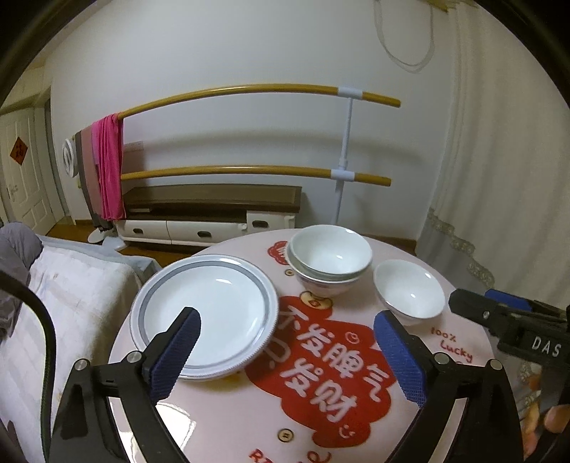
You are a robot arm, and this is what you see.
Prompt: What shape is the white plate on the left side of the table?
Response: The plate is round and shallow.

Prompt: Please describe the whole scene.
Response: White dishes sit on a patterned table in a room, with the dark gripper fingers reaching in from the bottom of the view. Behind the table are two horizontal wooden rails on a pale wall, with a pink cloth hanging at the left end and a low cabinet beneath. A bed-like surface with a white cover is on the left, and a light curtain hangs on the right.

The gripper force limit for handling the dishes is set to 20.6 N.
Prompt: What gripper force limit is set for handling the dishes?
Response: 20.6 N

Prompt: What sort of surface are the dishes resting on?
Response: They are resting on a pale pink tabletop decorated with a red pattern.

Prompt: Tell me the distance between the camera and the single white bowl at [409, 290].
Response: 32.1 cm.

